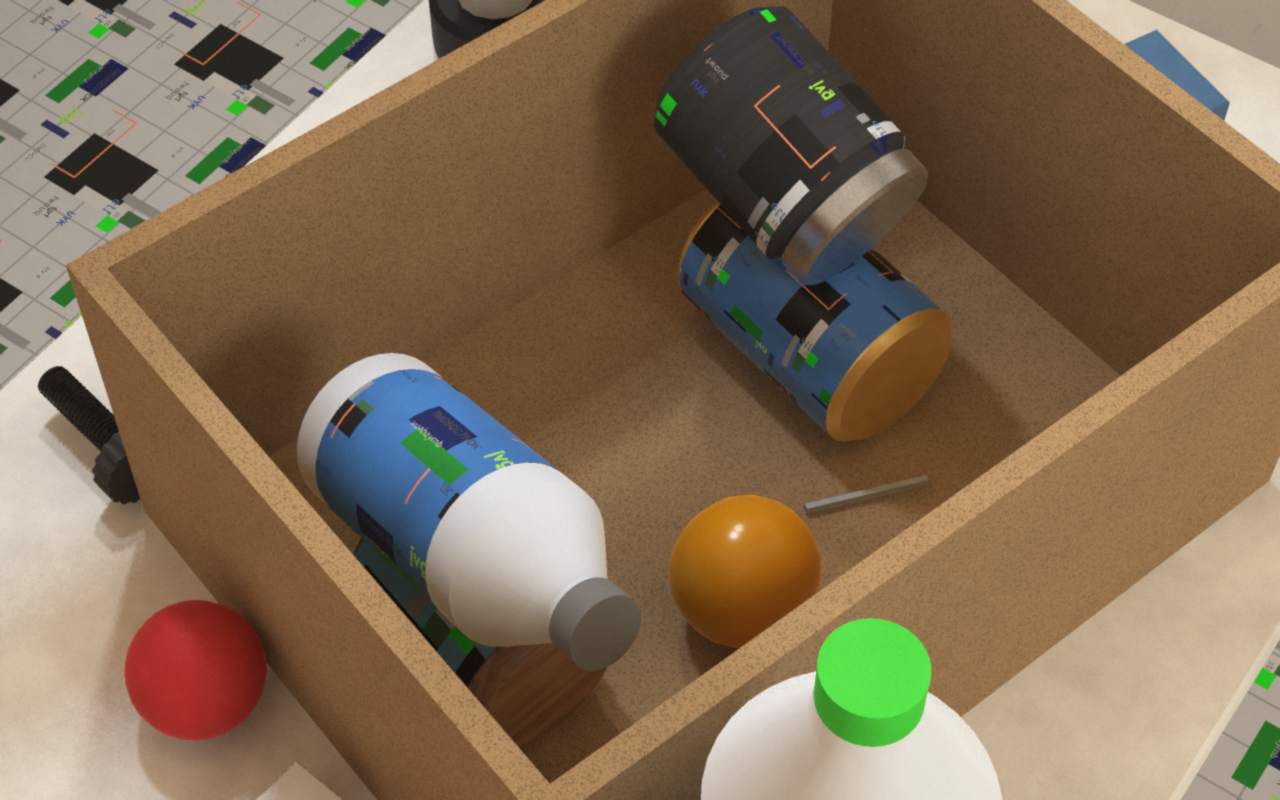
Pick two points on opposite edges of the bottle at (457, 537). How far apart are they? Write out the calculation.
Real size ≈ 6.5 cm
Edge pixels: (413, 586), (536, 453)
Apparent size = √((536 - 413)² + (586 - 453)²) = 181 px
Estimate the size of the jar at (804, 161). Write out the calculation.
Real size ≈ 11.5 cm
Edge pixels: (697, 45), (878, 241)
Apparent size = √((878 - 697)² + (241 - 45)²) = 267 px
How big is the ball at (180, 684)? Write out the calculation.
Real size ≈ 5.5 cm
Edge pixels: (145, 720), (245, 619)
Apparent size = √((245 - 145)² + (720 - 619)²) = 142 px
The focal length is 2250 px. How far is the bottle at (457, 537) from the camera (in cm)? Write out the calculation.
Distance = focal length × real size / apparent size = 2250 × 6.5 / 181 = 80.8 cm
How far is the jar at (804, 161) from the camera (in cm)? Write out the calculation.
Distance = focal length × real size / apparent size = 2250 × 11.5 / 267 = 96.9 cm
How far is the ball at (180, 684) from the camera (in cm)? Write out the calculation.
Distance = focal length × real size / apparent size = 2250 × 5.5 / 142 = 87.1 cm
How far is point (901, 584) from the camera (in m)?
0.786
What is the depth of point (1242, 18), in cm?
155.9
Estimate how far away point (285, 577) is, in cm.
83.2
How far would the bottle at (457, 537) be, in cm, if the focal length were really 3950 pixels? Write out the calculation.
Distance = focal length × real size / apparent size = 3950 × 6.5 / 181 = 141.9 cm
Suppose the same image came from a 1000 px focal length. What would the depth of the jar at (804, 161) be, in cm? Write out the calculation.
Distance = focal length × real size / apparent size = 1000 × 11.5 / 267 = 43.1 cm
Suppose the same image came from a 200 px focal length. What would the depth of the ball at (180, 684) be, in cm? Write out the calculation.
Distance = focal length × real size / apparent size = 200 × 5.5 / 142 = 7.7 cm
